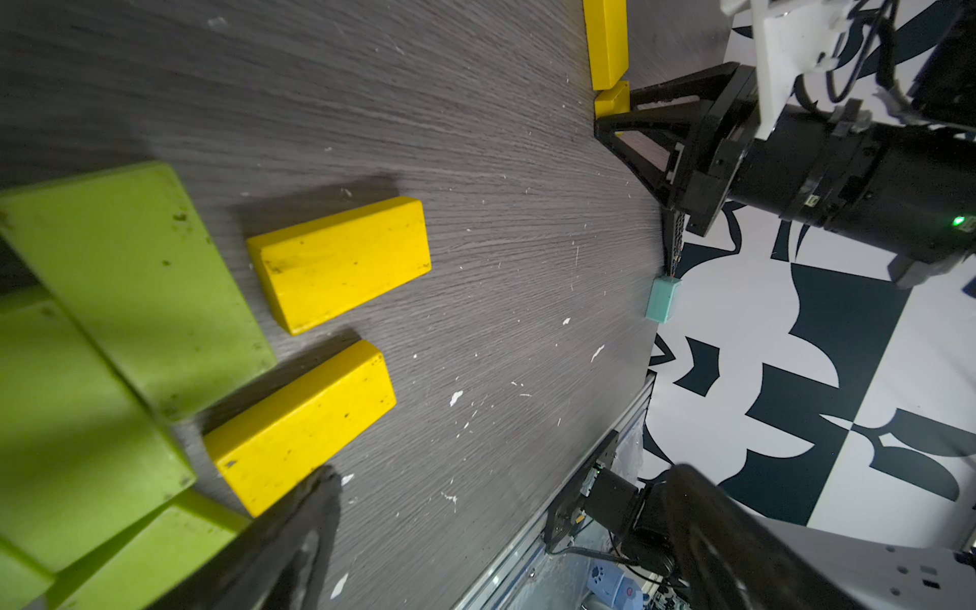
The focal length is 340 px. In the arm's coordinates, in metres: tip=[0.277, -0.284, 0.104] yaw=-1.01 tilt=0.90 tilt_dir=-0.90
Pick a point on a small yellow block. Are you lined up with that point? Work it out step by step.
Small yellow block: at (266, 450)
Where the gripper would land if lowered straight down: (355, 384)
Offset right in the image: about -0.034 m
Offset up in the image: about -0.007 m
Image right, in the arm's axes = (cos(yaw), sin(yaw)) = (cos(-1.01), sin(-1.01)) = (0.532, -0.847)
Image up, in the arm's axes = (-sin(yaw), cos(yaw)) = (0.847, 0.532)
Move = offset right * image right + offset up * image up = -0.034 * (0.532, -0.847) + (-0.007) * (0.847, 0.532) = (-0.024, 0.025) m
Target = tip + move = (0.277, -0.284) + (-0.024, 0.025) = (0.253, -0.259) m
Length of the move = sqrt((-0.024)^2 + 0.025^2) = 0.035 m
Lined up (within 0.02 m)? 0.035 >= 0.02, so no
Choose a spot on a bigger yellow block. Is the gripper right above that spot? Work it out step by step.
Bigger yellow block: at (611, 68)
Where the gripper would land if lowered straight down: (355, 384)
Offset right in the image: about 0.205 m
Offset up in the image: about 0.127 m
Image right, in the arm's axes = (cos(yaw), sin(yaw)) = (cos(-1.01), sin(-1.01)) = (0.532, -0.847)
Image up, in the arm's axes = (-sin(yaw), cos(yaw)) = (0.847, 0.532)
Move = offset right * image right + offset up * image up = 0.205 * (0.532, -0.847) + 0.127 * (0.847, 0.532) = (0.217, -0.106) m
Target = tip + move = (0.277, -0.284) + (0.217, -0.106) = (0.494, -0.390) m
Length of the move = sqrt(0.217^2 + (-0.106)^2) = 0.242 m
Lined up (within 0.02 m)? 0.242 >= 0.02, so no
